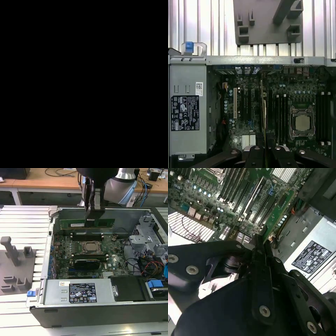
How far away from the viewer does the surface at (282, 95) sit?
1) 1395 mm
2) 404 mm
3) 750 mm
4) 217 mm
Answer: 2
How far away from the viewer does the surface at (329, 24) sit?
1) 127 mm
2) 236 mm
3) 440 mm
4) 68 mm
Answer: 3
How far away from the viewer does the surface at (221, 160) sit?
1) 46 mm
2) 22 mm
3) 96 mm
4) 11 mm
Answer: 3
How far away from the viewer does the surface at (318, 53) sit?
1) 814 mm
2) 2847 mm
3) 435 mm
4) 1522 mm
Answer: 3
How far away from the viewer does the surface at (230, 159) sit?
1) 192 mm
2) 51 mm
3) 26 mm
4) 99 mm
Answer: 4
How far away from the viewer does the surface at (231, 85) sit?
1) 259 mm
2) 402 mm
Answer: 2
